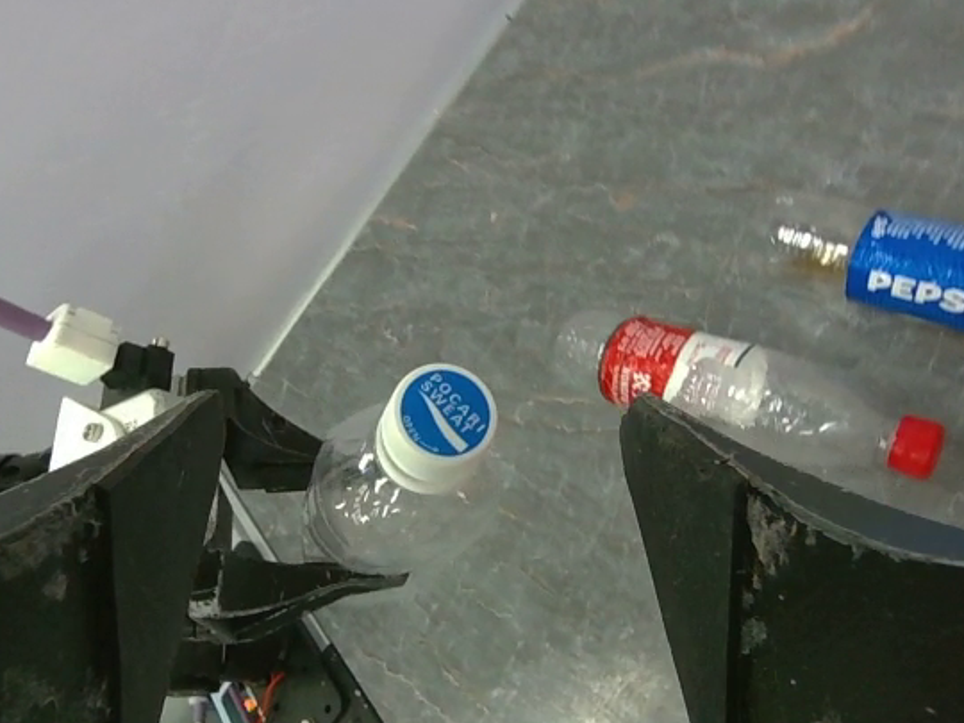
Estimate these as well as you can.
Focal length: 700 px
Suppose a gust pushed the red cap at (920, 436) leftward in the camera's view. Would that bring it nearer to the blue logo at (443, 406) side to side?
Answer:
yes
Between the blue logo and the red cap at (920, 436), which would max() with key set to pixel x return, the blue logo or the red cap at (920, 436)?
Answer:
the red cap
